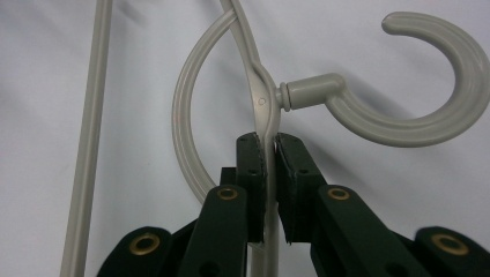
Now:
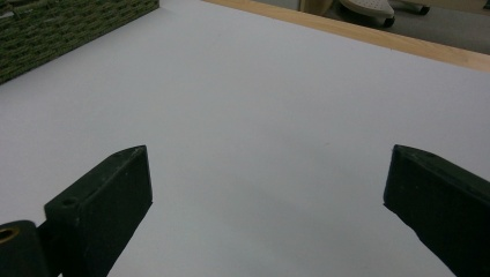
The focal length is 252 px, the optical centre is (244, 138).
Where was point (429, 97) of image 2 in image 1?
out of view
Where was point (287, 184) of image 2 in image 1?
[429, 171]
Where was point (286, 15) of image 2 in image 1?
out of view
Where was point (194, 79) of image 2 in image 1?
out of view
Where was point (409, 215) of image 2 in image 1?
on the gripper
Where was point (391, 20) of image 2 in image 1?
out of view
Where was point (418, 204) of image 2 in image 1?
on the gripper
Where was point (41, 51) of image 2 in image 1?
out of view
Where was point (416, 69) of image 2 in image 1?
out of view
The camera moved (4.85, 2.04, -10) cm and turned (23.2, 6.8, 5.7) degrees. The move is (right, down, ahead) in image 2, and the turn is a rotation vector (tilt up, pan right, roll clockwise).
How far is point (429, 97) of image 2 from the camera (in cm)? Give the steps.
Same point in image 1: out of view, so can't triangulate
Depth ≈ 29.7 cm
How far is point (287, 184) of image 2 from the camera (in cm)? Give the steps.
Same point in image 1: (429, 171)
Lens distortion: small
With the camera's turn undone = (429, 171) rotated by (-23.2, -6.8, -5.7) degrees = (413, 260)
Shift in x = 413 − 287 = 126 px
Pixels from centre = 413 − 244 = 169 px
Depth = (focal length × move right − pixels from centre × move ahead) / shift = (252 × 4.85 − 169 × (-10)) / 126 = (1222.2 − (-1690)) / 126 = 2912.2 / 126 = 23.1 cm
